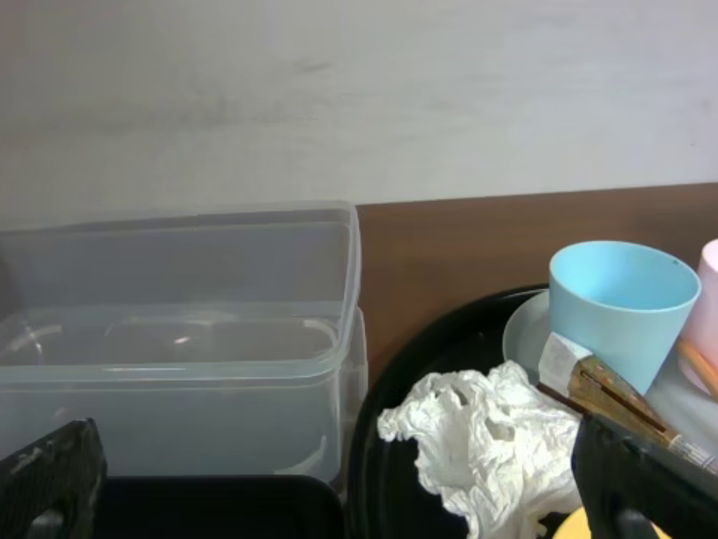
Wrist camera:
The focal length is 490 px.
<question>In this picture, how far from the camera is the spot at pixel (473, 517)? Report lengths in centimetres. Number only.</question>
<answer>23</answer>
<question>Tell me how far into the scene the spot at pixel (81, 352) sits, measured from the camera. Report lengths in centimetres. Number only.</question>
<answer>39</answer>
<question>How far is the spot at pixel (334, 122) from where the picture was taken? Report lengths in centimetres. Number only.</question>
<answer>58</answer>
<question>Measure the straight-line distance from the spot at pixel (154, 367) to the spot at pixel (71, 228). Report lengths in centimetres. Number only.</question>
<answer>23</answer>
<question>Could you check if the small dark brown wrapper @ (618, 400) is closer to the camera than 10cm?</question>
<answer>No.</answer>
